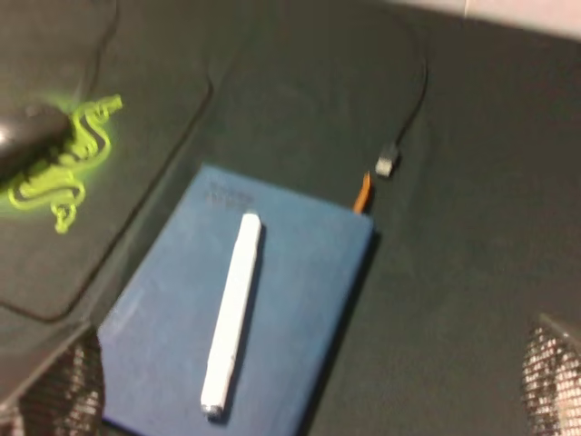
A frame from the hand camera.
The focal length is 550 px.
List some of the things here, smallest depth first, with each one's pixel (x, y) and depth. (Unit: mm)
- white marker: [222, 354]; 370 mm
- blue notebook: [156, 338]; 395 mm
- black mouse pad: [60, 217]; 482 mm
- black USB cable: [388, 158]; 486 mm
- black computer mouse: [27, 132]; 506 mm

